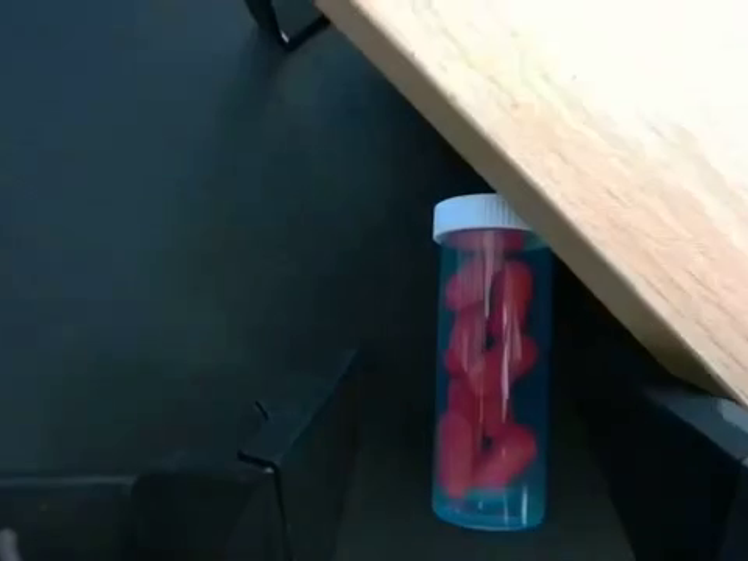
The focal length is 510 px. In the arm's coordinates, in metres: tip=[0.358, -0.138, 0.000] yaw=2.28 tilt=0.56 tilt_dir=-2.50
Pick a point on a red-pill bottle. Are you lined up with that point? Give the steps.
Red-pill bottle: pixel (486, 362)
Spot straight below the gripper: (481, 360)
Gap right in the image: about -0.001 m
Gap up in the image: about -0.001 m
Image right, in the arm's axes = (cos(yaw), sin(yaw)) = (cos(2.28), sin(2.28)) = (-0.651, 0.759)
Image up, in the arm's axes = (-sin(yaw), cos(yaw)) = (-0.759, -0.651)
Move = gap right * image right + gap up * image up = -0.001 * (-0.651, 0.759) + (-0.001) * (-0.759, -0.651) = (0.001, 0.000) m
New position = tip + move = (0.358, -0.138) + (0.001, 0.000) = (0.359, -0.138) m
Distance to move = sqrt(0.001^2 + 0.000^2) = 0.001 m
Lined up (within 0.02 m)? 0.001 < 0.02, so yes
